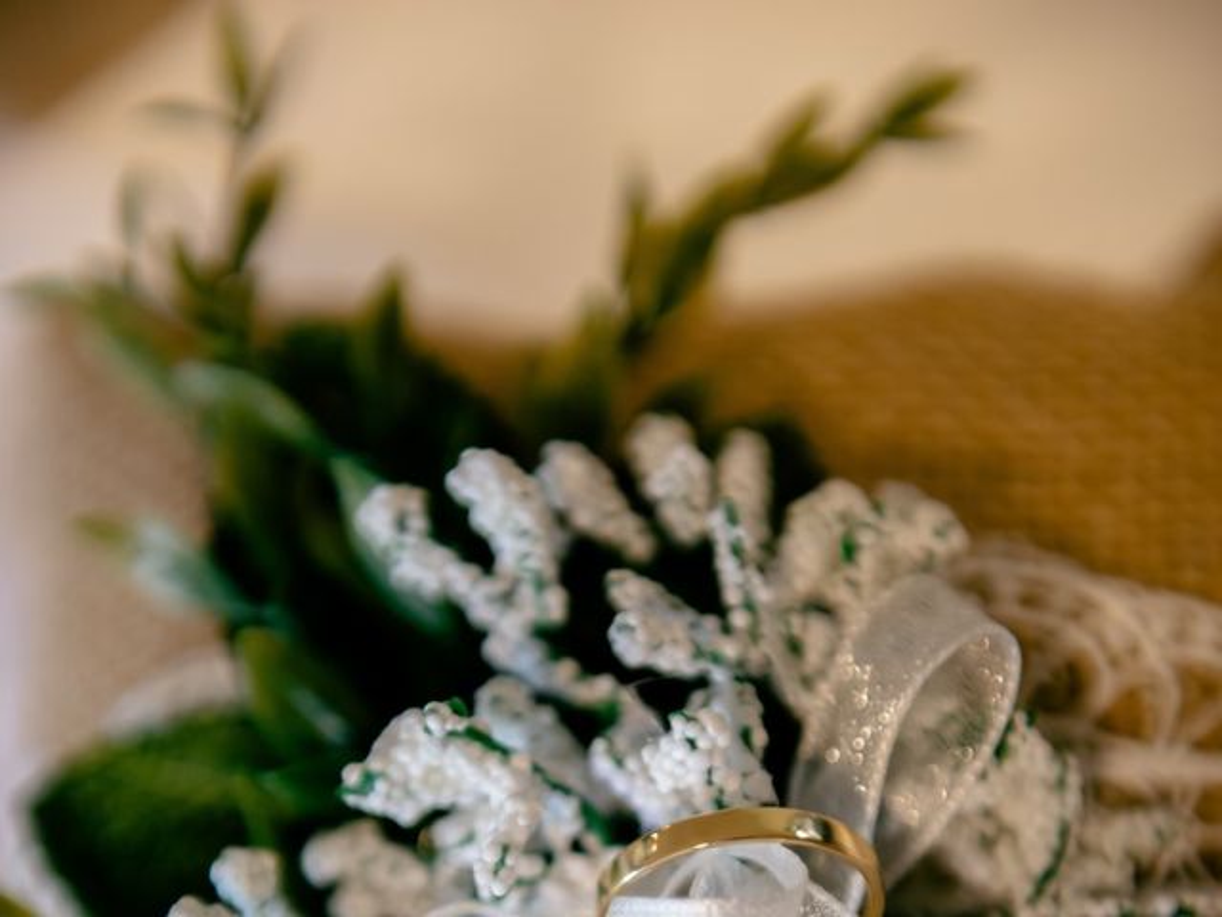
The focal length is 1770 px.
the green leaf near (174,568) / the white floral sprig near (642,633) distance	4.7 centimeters
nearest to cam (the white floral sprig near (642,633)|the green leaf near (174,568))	the white floral sprig
